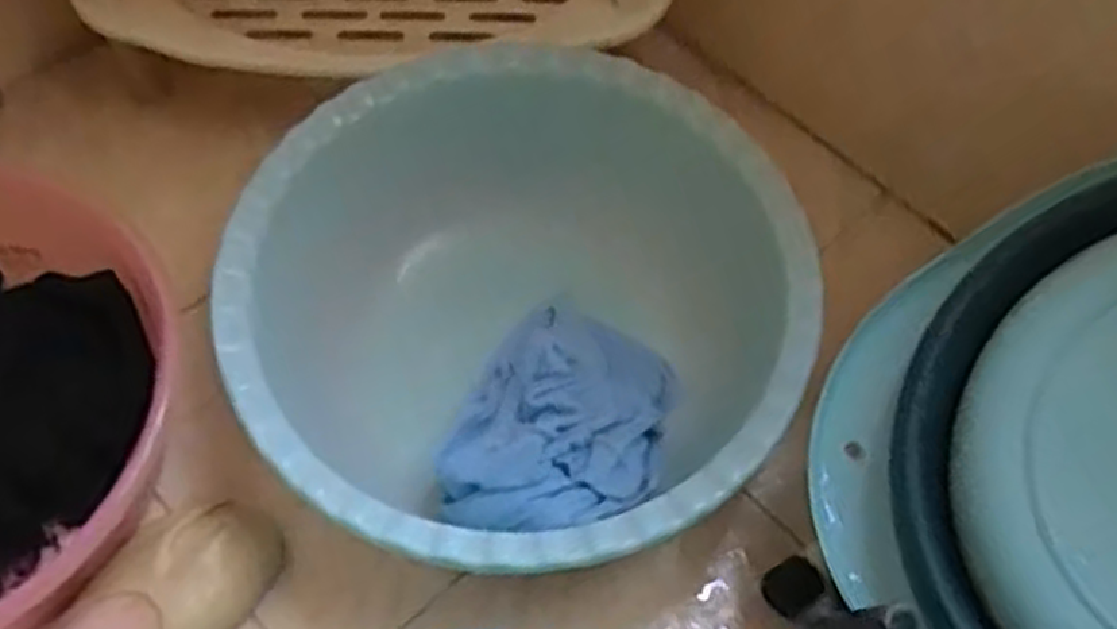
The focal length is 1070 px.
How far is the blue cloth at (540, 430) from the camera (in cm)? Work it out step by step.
Edges: (439, 450), (660, 450)
Real size ≈ 14.8 cm
Size in pixels = 660 − 439 = 221 px
Distance = focal length × real size / size in pixels = 1070 × 14.8 / 221 = 71.7 cm
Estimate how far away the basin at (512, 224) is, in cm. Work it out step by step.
Edges: (211, 308), (824, 308)
Real size ≈ 41.8 cm
Size in pixels = 824 − 211 = 613 px
Distance = focal length × real size / size in pixels = 1070 × 41.8 / 613 = 73.0 cm
